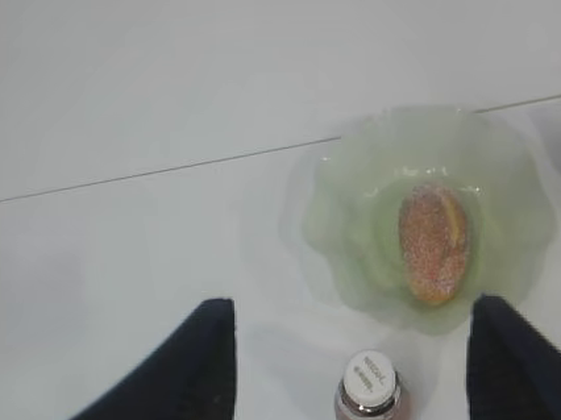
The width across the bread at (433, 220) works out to 58 mm.
